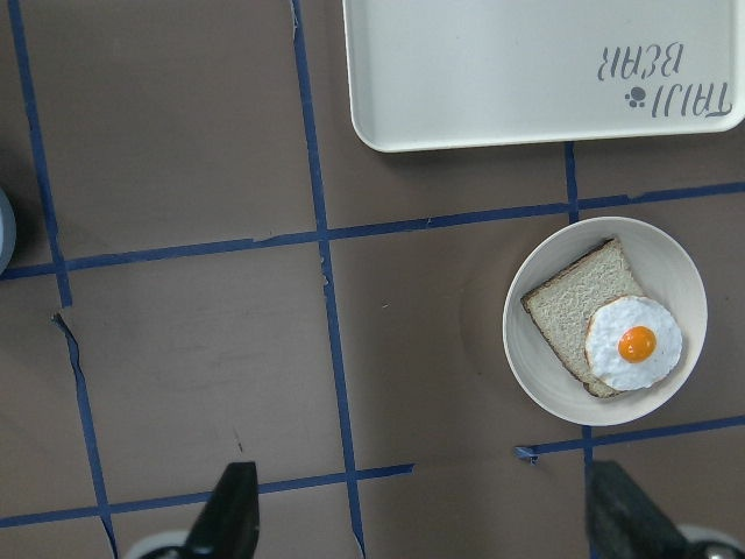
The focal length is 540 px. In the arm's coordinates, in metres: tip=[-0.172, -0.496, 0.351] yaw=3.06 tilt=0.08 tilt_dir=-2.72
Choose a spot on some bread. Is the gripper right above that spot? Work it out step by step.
Bread: at (562, 305)
Spot straight below the gripper: (364, 315)
Gap right in the image ≈ 0.186 m
Gap up in the image ≈ 0.006 m
Image right, in the arm's axes = (cos(yaw), sin(yaw)) = (cos(3.06), sin(3.06)) = (-0.997, 0.082)
Image up, in the arm's axes = (-sin(yaw), cos(yaw)) = (-0.082, -0.997)
Move = gap right * image right + gap up * image up = 0.186 * (-0.997, 0.082) + 0.006 * (-0.082, -0.997) = (-0.186, 0.009) m
Target = tip + move = (-0.172, -0.496) + (-0.186, 0.009) = (-0.358, -0.487) m
Length of the move = sqrt((-0.186)^2 + 0.009^2) = 0.186 m
Lined up (within 0.02 m)? 0.186 >= 0.02, so no
